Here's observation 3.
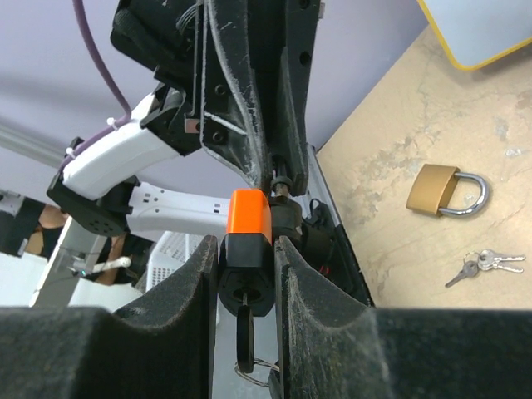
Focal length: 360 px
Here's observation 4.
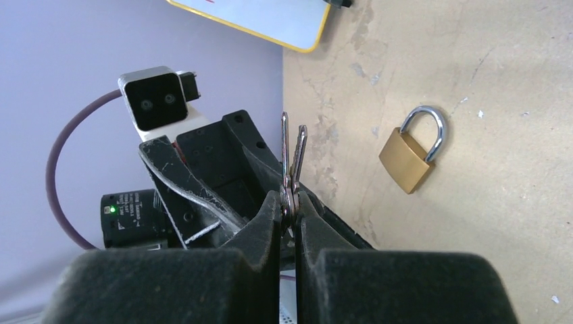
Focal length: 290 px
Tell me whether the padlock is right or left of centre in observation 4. Right.
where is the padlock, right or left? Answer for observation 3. Right.
